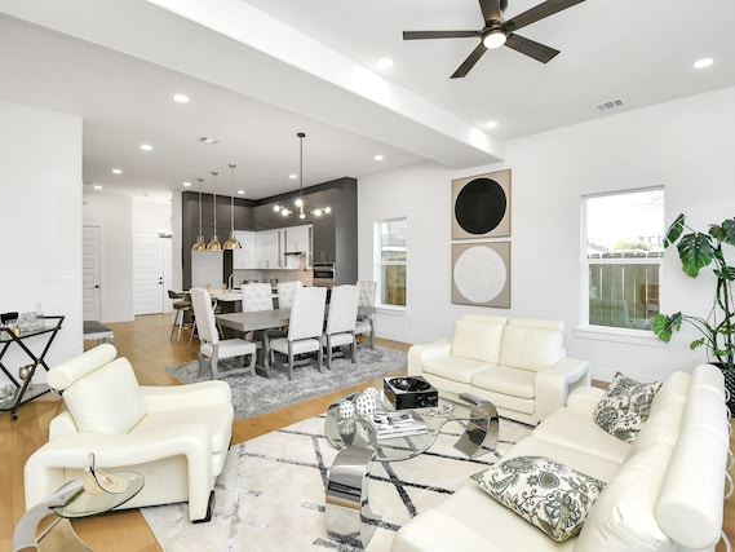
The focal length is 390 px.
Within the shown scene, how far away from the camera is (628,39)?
9.33ft

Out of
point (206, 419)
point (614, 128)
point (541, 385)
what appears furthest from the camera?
point (614, 128)

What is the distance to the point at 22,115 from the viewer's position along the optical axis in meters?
4.00

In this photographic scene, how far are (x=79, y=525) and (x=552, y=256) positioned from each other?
196 inches

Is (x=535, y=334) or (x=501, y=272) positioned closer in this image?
(x=535, y=334)

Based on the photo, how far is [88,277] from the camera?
336 inches

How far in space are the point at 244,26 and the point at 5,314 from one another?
11.2 feet

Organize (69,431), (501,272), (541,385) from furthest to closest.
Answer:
1. (501,272)
2. (541,385)
3. (69,431)

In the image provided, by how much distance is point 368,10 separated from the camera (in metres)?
2.57

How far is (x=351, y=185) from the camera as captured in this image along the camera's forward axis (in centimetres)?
734

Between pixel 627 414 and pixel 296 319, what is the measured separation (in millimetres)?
3299

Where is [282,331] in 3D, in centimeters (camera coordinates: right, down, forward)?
(-119, 78, 541)

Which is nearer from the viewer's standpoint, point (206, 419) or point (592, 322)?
point (206, 419)

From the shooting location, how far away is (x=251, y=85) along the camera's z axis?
3.07m

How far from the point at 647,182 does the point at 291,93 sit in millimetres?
3760

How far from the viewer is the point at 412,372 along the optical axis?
393 centimetres

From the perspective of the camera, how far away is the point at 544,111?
4204mm

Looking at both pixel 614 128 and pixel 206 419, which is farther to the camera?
pixel 614 128

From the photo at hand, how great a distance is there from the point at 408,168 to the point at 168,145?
11.8 ft

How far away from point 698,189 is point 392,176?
13.8ft

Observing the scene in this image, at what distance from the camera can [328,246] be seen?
722 cm

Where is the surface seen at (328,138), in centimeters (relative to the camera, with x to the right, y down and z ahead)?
(-51, -180, 509)

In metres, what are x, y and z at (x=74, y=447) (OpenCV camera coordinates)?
(-1.39, 0.81, 1.85)
